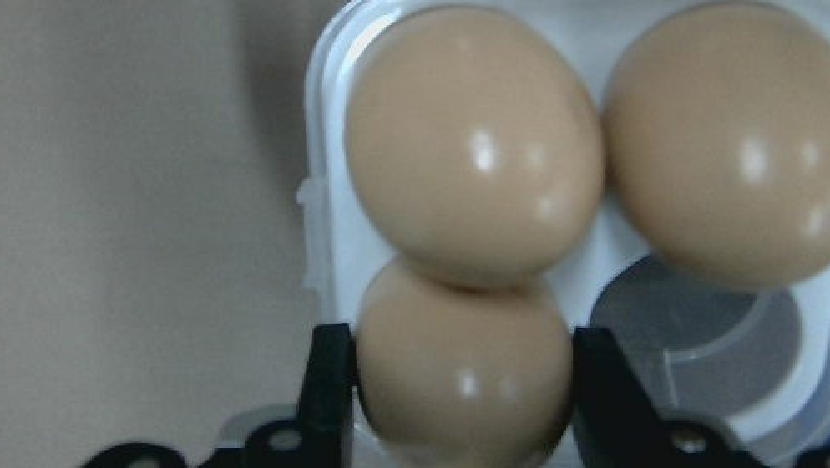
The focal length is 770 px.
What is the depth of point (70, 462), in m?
0.217
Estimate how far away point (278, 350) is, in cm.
19.9
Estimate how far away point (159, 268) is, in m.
0.195
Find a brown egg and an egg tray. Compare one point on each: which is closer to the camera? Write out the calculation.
Brown egg: pixel (743, 141), depth ≈ 11.4 cm
Egg tray: pixel (762, 361), depth ≈ 16.4 cm
Comparison: 11.4 < 16.4
Closer to the camera: brown egg
